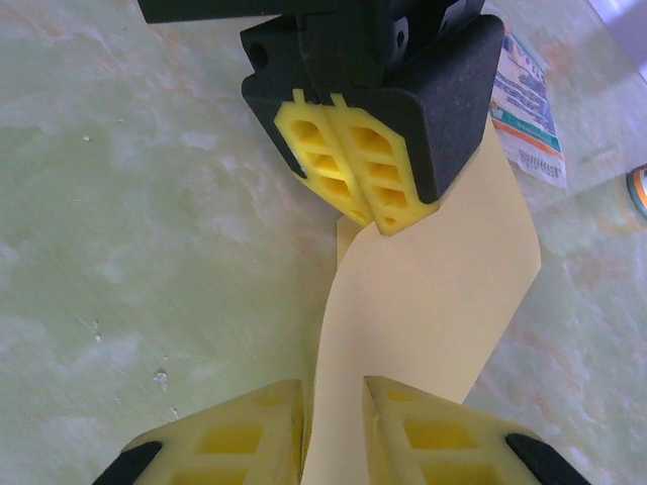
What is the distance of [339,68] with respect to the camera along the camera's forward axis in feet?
0.265

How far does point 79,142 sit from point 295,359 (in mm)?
109

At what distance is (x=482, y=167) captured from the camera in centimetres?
20.3

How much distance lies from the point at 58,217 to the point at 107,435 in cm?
6.9

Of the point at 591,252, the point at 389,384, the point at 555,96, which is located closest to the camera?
the point at 389,384

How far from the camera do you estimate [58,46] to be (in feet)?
0.469

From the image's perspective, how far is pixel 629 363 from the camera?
0.826ft

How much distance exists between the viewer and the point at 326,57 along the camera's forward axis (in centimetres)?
8.0

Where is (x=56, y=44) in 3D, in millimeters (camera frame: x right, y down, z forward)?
(-99, -73, 143)

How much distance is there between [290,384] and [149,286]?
70 millimetres

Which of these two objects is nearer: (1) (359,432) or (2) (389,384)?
(2) (389,384)

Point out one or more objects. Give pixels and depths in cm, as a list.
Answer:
- printed packet (526, 111): 28.5 cm

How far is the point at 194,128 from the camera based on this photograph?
15.8 cm

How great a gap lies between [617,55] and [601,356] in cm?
38.4

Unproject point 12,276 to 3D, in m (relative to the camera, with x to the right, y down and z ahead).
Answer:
(-0.092, 0.010, 0.114)

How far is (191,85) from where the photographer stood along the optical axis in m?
0.164

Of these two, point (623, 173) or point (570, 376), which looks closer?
point (570, 376)

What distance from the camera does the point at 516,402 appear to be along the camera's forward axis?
0.634 ft
